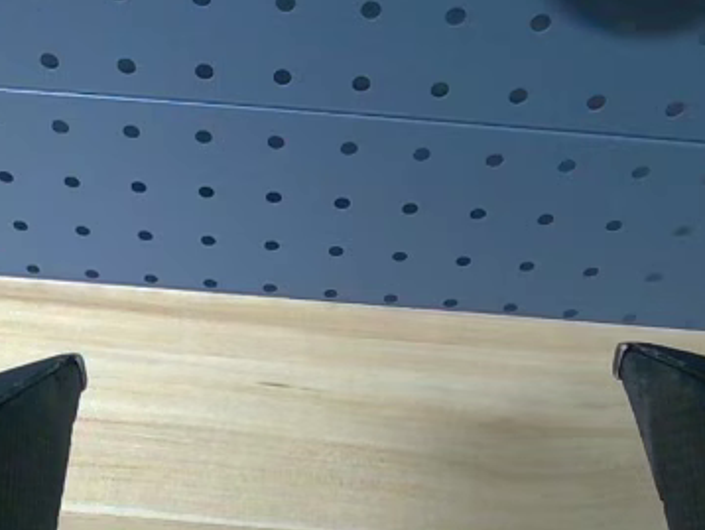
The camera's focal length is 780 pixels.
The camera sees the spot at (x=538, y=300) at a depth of 31.2 centimetres.
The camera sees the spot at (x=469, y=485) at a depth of 26.3 centimetres.
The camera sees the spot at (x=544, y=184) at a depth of 26.8 centimetres.
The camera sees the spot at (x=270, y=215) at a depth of 27.9 centimetres.
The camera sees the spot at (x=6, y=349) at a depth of 27.8 centimetres.
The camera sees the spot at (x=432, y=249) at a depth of 29.1 centimetres.
